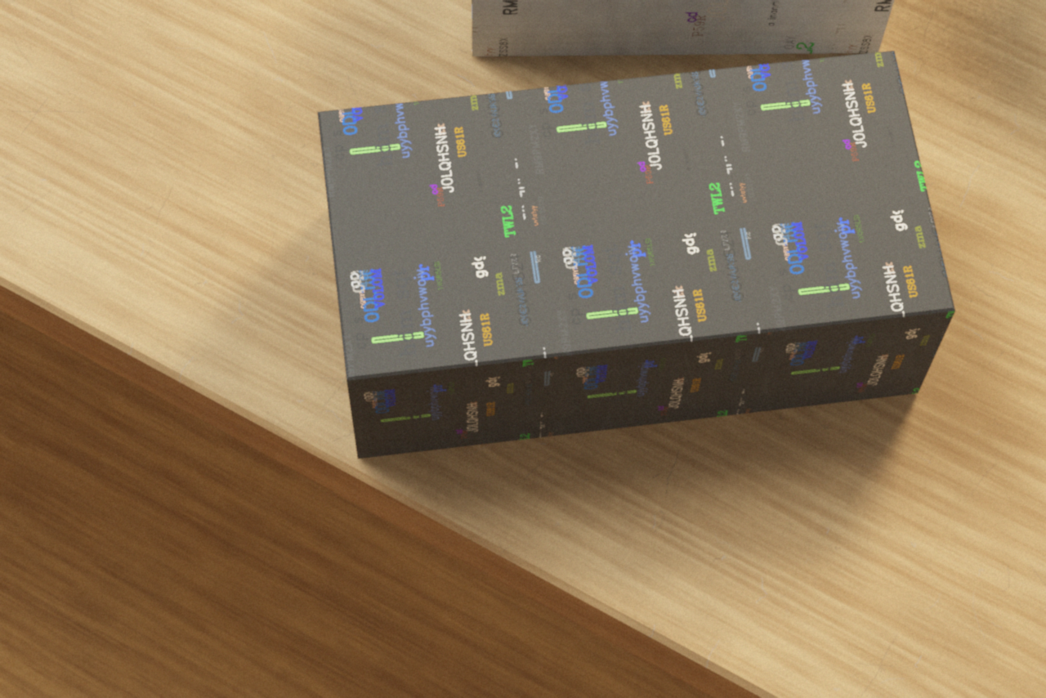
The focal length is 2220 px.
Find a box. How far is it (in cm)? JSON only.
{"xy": [631, 252], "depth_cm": 66.8}
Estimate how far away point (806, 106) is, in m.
0.69
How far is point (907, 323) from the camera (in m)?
0.67
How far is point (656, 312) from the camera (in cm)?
66.0
